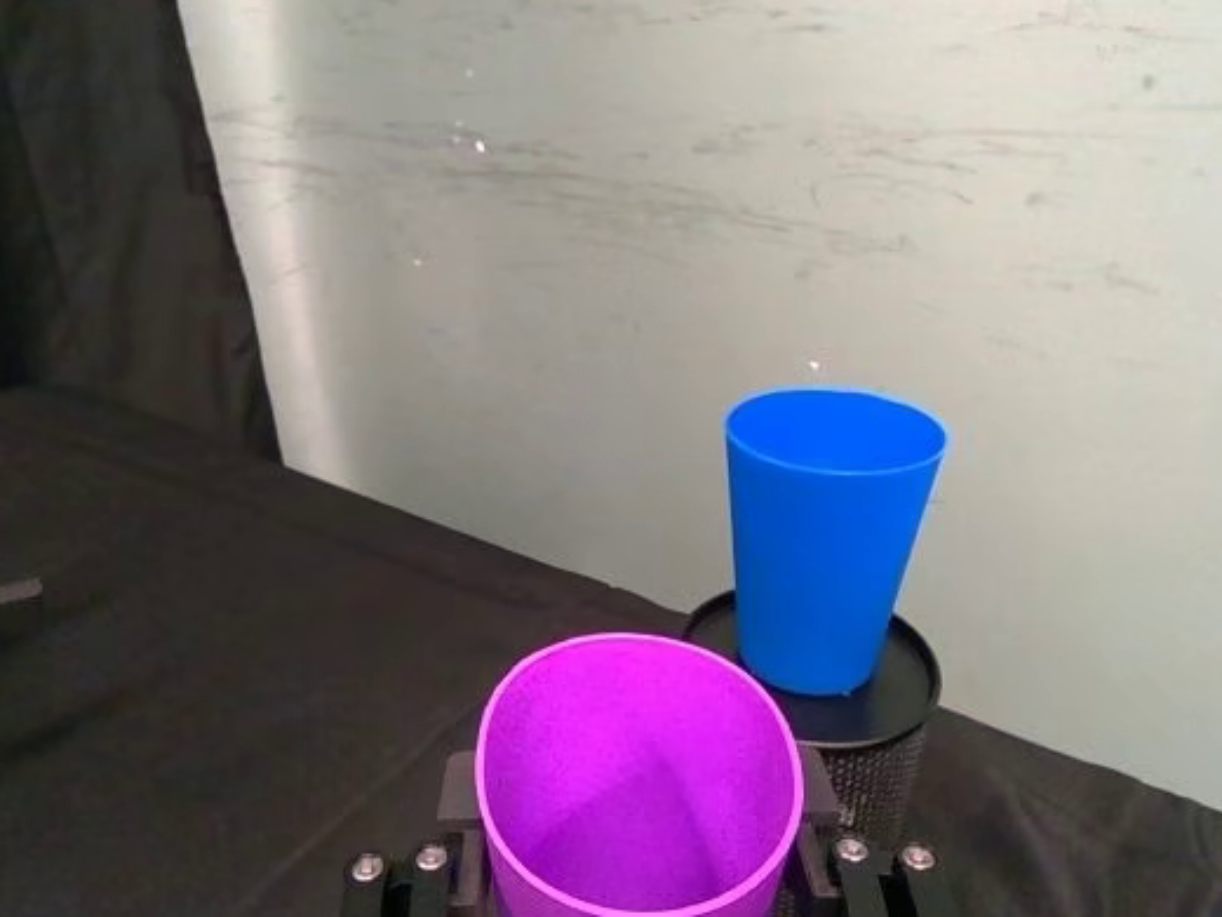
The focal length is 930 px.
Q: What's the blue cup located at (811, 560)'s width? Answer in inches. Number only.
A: 2.0
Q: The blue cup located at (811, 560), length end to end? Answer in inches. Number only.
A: 3.9
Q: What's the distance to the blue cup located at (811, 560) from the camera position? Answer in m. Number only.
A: 0.263
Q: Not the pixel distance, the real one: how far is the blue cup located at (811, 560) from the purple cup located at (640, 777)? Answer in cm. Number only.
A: 11.6
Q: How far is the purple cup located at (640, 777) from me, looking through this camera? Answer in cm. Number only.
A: 16.7
